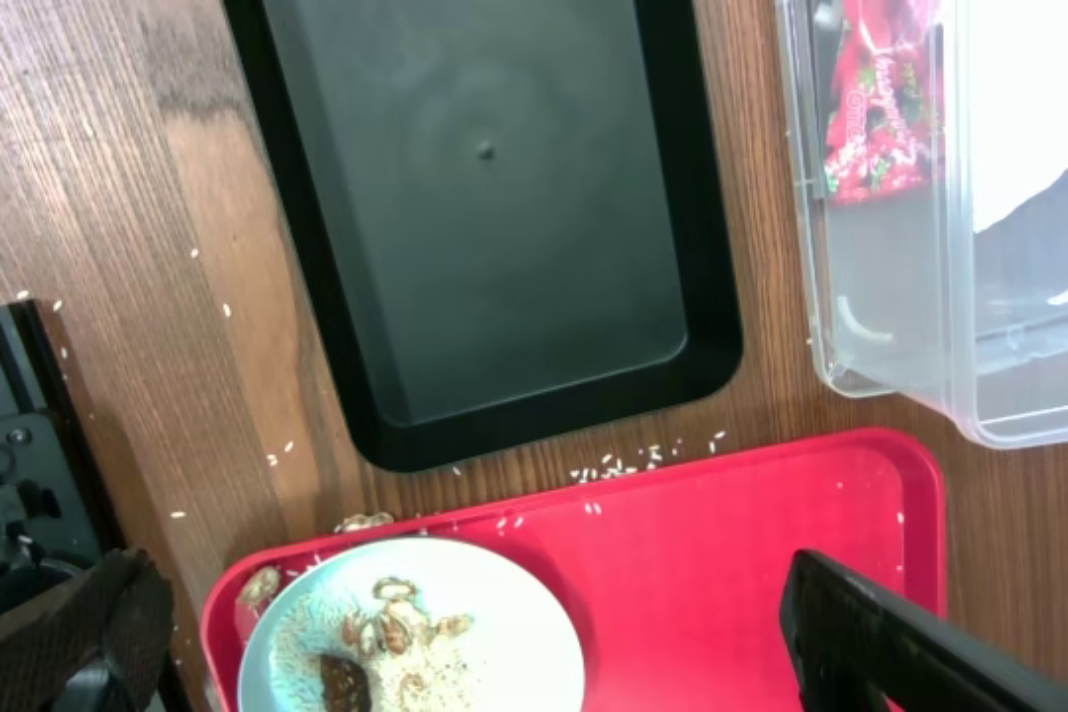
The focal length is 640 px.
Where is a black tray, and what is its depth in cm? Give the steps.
Position in the image: (485, 127)
Opposite edges: (296, 242), (710, 136)
Size in pixels = √((710 − 296)² + (242 − 136)²) = 427 px
Physical size ≈ 20.8 cm
Distance = focal length × physical size / size in pixels = 640 × 20.8 / 427 = 31.2 cm
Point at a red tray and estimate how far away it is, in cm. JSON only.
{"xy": [657, 546], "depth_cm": 36.1}
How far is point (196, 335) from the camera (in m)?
0.318
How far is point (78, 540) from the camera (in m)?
0.309
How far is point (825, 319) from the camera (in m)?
0.340
